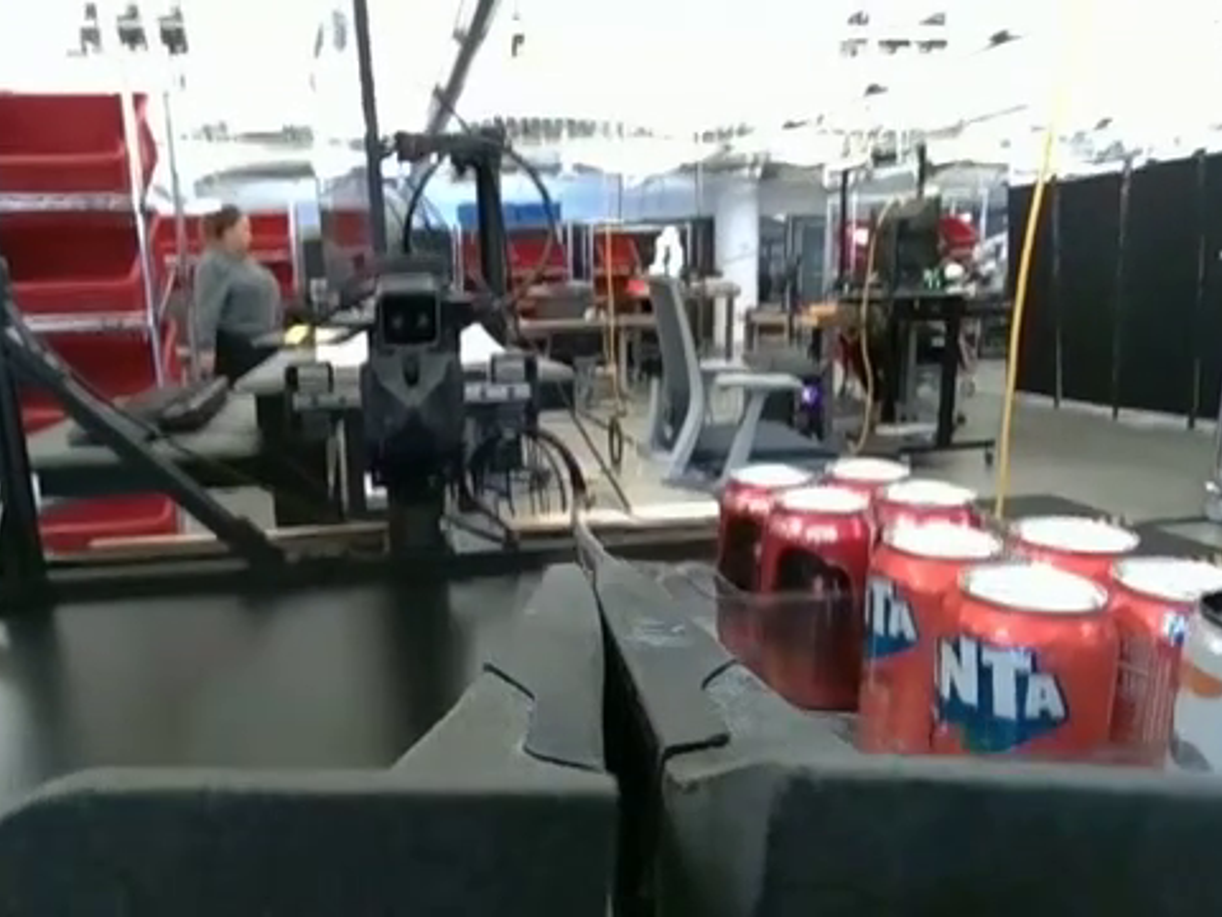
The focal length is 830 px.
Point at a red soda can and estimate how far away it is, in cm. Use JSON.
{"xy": [1078, 543], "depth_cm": 39.4}
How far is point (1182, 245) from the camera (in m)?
4.80
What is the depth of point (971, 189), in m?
5.11
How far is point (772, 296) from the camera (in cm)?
530.3
